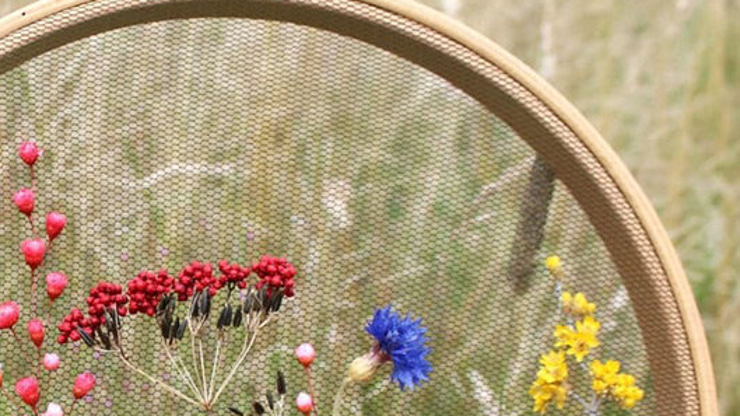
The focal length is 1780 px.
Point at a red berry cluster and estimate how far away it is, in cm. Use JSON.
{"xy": [178, 285], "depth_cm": 36.6}
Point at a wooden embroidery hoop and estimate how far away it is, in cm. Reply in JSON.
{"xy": [364, 11], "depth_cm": 36.2}
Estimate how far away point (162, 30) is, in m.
0.382
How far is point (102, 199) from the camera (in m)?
0.398
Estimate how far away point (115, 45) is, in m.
0.381
